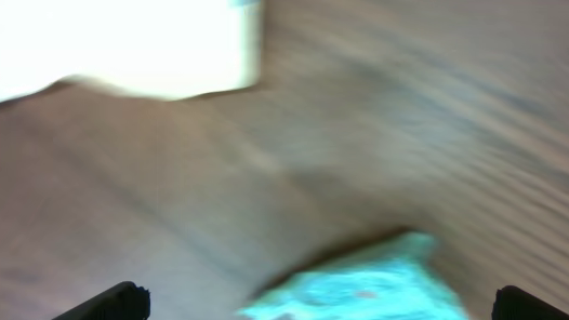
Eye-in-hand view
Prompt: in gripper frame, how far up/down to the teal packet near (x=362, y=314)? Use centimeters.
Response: Shift 8.9 cm down.

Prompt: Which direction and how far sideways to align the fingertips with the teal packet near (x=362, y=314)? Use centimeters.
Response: Probably 2.1 cm right.

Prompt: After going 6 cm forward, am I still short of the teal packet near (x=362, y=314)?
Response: Yes.

